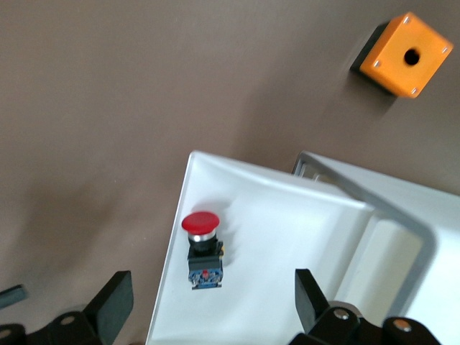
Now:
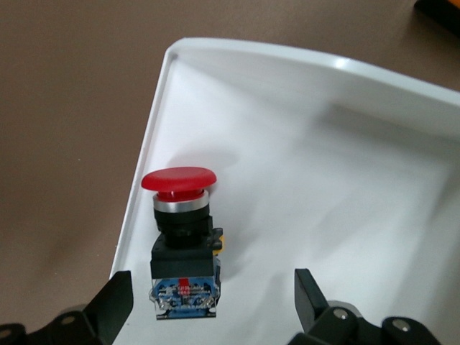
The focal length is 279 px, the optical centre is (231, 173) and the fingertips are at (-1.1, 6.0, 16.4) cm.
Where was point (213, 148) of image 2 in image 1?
[216, 200]
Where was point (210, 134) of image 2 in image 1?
[214, 193]
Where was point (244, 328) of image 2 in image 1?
[236, 291]
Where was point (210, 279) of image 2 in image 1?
[218, 269]
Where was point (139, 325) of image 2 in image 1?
[182, 292]
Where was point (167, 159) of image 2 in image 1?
[191, 206]
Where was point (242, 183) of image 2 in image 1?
[232, 217]
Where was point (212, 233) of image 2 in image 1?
[217, 245]
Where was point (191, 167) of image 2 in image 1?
[205, 212]
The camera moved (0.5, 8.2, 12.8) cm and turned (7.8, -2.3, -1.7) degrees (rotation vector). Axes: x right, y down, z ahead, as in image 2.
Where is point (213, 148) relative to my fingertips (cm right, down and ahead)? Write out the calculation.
Match in image 1: (216, 200)
Lens distortion: small
Without the rotation = (216, 200) rotated by (-7.8, 2.3, 1.7) degrees = (226, 239)
Shift in y = 239 - 148 = 91 px
Pixels from centre = 239 - 173 = 66 px
Depth = (focal length · move down - pixels from centre · move ahead) / shift = (279 · 8.2 - 66 · 12.8) / 91 = (2287.8 - 844.8) / 91 = 1443 / 91 = 15.9 cm
Right of the camera = (x - centre x) · depth / focal length = (213 - 231) · 15.9 / 279 = -1.0 cm
Down from the camera = (y - centre y) · depth / focal length = (148 - 173) · 15.9 / 279 = -1.4 cm
From the fingertips = (right, down, depth) - fingertips = (-1.0, -1.4, 15.9) - (-1.1, 6.0, 16.4) = (0.1, -7.4, -0.5) cm
Between the fingers? no
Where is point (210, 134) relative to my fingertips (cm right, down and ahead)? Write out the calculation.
Match in image 1: (214, 193)
Lens distortion: small
Without the rotation = (214, 193) rotated by (-7.8, 2.3, 1.7) degrees = (224, 231)
Shift in y = 231 - 134 = 97 px
Pixels from centre = 231 - 173 = 58 px
Depth = (focal length · move down - pixels from centre · move ahead) / shift = (279 · 8.2 - 58 · 12.8) / 97 = (2287.8 - 742.4) / 97 = 1545.4 / 97 = 15.9 cm
Right of the camera = (x - centre x) · depth / focal length = (210 - 231) · 15.9 / 279 = -1.2 cm
Down from the camera = (y - centre y) · depth / focal length = (134 - 173) · 15.9 / 279 = -2.2 cm
From the fingertips = (right, down, depth) - fingertips = (-1.2, -2.2, 15.9) - (-1.1, 6.0, 16.4) = (-0.1, -8.2, -0.5) cm
Between the fingers? no
